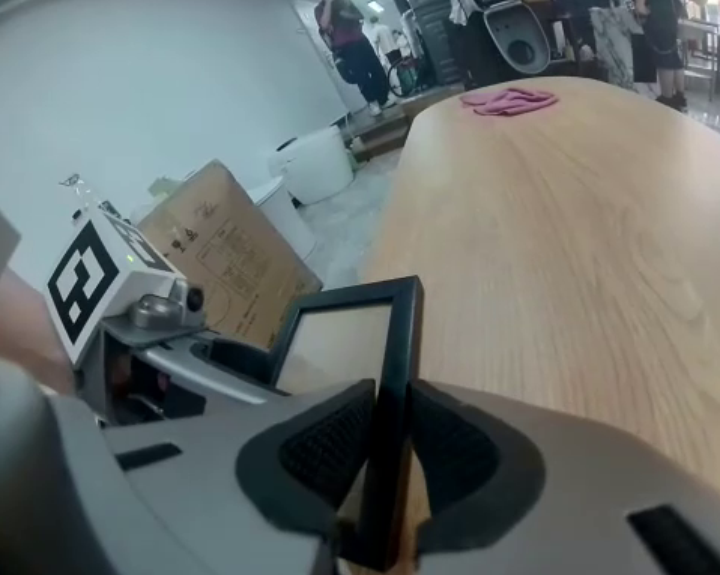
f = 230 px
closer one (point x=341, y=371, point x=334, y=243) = point x=341, y=371
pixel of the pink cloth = x=513, y=101
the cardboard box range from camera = 24.0 in
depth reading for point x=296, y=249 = 47.8 in
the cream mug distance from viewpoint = no cream mug visible
